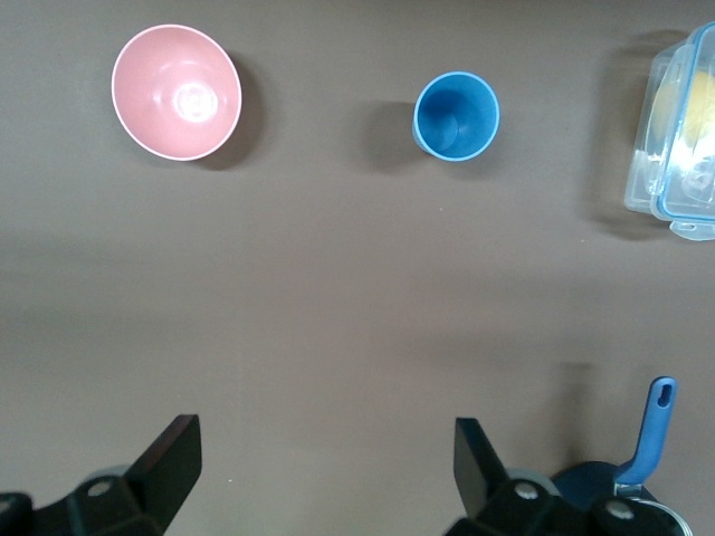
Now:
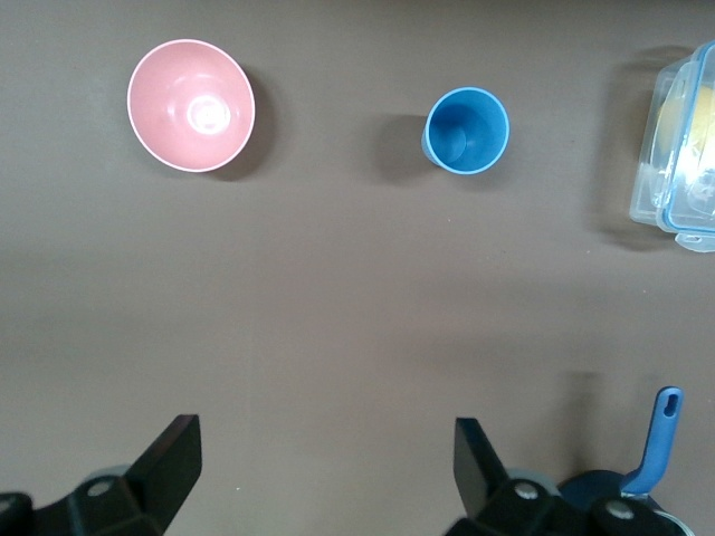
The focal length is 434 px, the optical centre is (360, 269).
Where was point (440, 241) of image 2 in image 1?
[432, 231]
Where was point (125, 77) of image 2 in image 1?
[110, 64]
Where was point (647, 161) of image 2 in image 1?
[642, 148]
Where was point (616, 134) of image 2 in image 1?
[610, 121]
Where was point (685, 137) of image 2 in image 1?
[680, 123]
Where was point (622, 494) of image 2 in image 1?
[616, 485]
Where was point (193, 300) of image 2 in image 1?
[183, 291]
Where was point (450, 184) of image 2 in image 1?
[442, 173]
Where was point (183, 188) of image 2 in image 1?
[171, 177]
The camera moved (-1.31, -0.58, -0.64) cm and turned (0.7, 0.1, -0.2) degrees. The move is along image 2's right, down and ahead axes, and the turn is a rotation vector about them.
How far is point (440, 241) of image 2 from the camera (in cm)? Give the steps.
In image 1: (432, 231)
Lens distortion: small
Without the rotation = (432, 231) rotated by (-0.7, -0.1, 0.2) degrees = (431, 237)
Disparity in x = 431 - 440 = -9 px, too small to triangulate
Depth ~ 55.0 cm
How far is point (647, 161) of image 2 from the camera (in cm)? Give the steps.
In image 1: (642, 148)
Lens distortion: small
Without the rotation = (642, 148) rotated by (-0.7, -0.1, 0.2) degrees = (640, 155)
Disparity in x = 640 - 647 = -7 px, too small to triangulate
Depth ~ 52.0 cm
